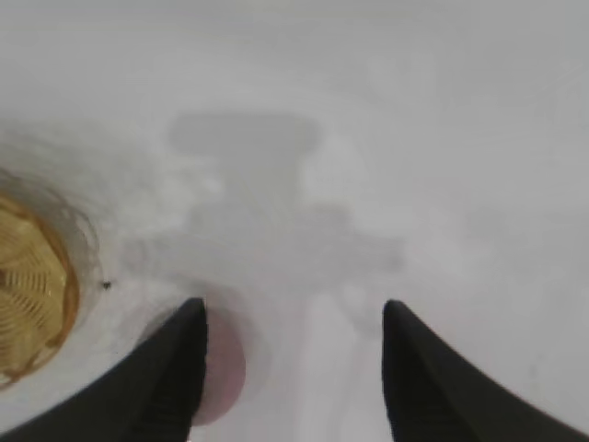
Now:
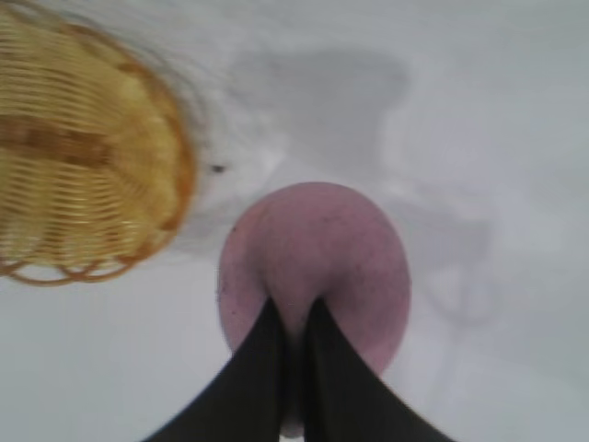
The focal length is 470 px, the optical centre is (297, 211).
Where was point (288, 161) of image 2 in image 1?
[168, 277]
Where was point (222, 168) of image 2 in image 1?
[109, 284]
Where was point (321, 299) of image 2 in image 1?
moved
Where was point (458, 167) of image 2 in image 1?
[307, 280]
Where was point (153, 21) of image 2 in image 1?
[52, 164]
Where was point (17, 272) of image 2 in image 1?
out of view
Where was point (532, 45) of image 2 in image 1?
[356, 189]
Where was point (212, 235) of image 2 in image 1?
[98, 343]
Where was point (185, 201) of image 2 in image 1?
[70, 320]
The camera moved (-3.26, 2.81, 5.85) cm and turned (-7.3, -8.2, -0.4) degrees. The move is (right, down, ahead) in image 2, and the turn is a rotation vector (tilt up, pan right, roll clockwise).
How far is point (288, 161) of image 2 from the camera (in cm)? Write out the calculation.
Match in image 1: (168, 277)
Lens distortion: small
Corrected for the turn = (168, 277) rotated by (7.3, 8.2, 0.4) degrees = (239, 215)
Shift in y = 215 - 161 = 54 px
Pixels from centre = 215 - 211 = 4 px
Depth = (focal length * move down - pixels from centre * move ahead) / shift = (470 * 2.81 - 4 * 5.85) / 54 = (1320.7 - 23.4) / 54 = 1297.3 / 54 = 24.0 cm
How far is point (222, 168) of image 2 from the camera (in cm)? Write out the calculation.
Match in image 1: (109, 284)
Lens distortion: small
Corrected for the turn = (109, 284) rotated by (7.3, 8.2, 0.4) degrees = (185, 221)
Shift in y = 221 - 168 = 53 px
Pixels from centre = 221 - 211 = 10 px
Depth = (focal length * move down - pixels from centre * move ahead) / shift = (470 * 2.81 - 10 * 5.85) / 53 = (1320.7 - 58.5) / 53 = 1262.2 / 53 = 23.8 cm
